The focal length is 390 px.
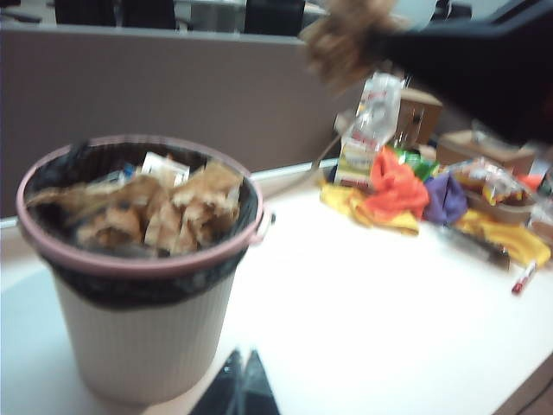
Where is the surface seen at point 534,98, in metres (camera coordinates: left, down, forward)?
(-0.109, -0.048, 0.171)

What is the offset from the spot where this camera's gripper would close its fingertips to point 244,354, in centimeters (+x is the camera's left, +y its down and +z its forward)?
(5.0, 17.9, 49.0)

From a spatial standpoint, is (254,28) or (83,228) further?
(254,28)

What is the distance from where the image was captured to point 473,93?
18.2 centimetres

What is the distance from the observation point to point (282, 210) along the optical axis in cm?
93.0

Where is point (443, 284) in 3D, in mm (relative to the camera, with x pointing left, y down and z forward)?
(-325, 155, 801)

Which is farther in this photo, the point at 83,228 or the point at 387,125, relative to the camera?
the point at 387,125

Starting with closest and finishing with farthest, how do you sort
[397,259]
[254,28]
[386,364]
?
[386,364] → [397,259] → [254,28]

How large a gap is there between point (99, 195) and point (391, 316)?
0.530 meters

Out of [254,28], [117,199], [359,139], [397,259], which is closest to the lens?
[117,199]

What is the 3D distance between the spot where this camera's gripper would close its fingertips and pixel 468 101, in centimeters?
15.7

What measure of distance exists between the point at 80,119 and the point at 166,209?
39.5 cm

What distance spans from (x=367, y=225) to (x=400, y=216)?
0.095 m

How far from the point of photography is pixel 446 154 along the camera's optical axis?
1200 mm

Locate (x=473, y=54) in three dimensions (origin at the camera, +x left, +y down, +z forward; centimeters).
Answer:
(-8.5, -6.9, 17.7)

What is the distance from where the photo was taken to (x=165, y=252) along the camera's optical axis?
368mm

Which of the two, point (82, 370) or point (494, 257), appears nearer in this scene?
point (82, 370)

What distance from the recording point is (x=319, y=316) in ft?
2.199

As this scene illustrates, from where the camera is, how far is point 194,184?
41.7 cm

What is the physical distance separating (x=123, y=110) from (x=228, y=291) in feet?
1.406

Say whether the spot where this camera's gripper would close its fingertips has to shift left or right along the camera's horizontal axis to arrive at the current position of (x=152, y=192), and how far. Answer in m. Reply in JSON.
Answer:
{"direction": "left", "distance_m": 0.122}

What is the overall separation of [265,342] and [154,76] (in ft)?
1.641

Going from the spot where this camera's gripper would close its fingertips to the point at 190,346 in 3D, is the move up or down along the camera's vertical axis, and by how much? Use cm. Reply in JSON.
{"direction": "down", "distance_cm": 12.2}

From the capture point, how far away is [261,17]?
328.4cm

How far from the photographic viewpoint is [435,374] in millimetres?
614

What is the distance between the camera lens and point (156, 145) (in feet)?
1.723
